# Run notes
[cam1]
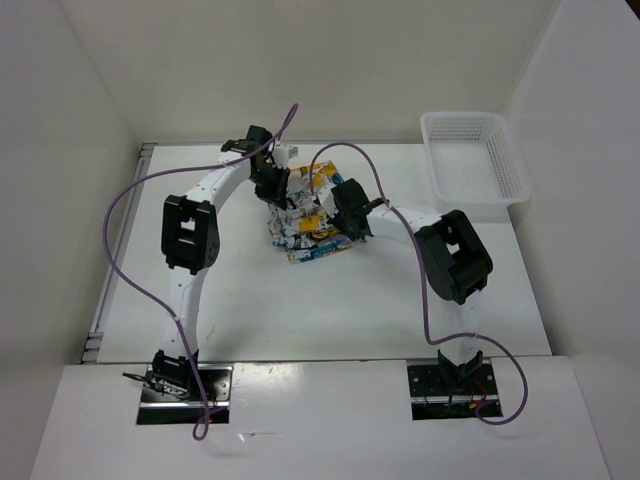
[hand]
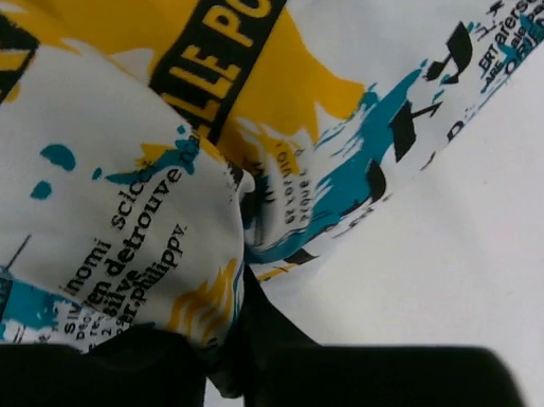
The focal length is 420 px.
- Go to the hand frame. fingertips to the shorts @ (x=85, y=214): 3 inches
